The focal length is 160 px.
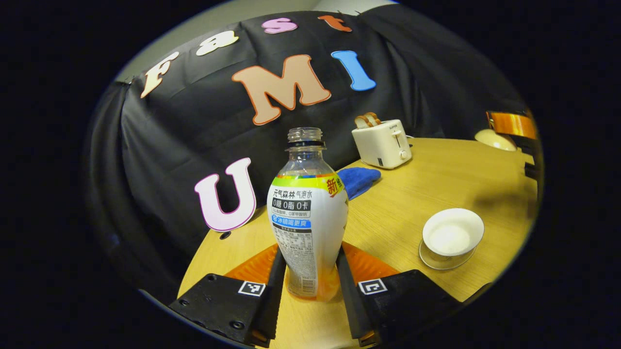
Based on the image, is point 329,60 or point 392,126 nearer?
point 392,126

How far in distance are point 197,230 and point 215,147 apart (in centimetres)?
42.0

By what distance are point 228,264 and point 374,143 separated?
53.8 centimetres

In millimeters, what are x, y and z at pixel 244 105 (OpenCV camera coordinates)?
(-259, -322, 518)

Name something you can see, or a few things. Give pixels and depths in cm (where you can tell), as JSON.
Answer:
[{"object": "water bottle", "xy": [307, 218]}, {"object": "blue cloth", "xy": [358, 178], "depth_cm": 39.5}, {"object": "lid", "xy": [495, 139]}, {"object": "wooden table", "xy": [427, 184], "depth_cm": 27.7}, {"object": "white toaster", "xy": [384, 143], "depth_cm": 38.9}]

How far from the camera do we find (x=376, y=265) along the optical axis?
0.273 ft

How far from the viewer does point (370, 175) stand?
0.38m

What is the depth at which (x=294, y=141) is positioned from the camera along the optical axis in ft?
0.31

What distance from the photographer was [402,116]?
611 mm

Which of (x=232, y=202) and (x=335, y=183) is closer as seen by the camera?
(x=335, y=183)

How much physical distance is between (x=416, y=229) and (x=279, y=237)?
0.705 feet

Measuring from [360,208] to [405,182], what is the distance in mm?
140

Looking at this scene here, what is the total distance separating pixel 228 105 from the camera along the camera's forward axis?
49.8 centimetres

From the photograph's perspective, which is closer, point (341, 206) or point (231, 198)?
point (341, 206)

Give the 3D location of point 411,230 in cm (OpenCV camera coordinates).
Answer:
(15.9, 9.4, 19.3)

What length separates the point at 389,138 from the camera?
37.8cm

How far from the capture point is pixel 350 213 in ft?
1.04

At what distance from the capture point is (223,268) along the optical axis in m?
0.26
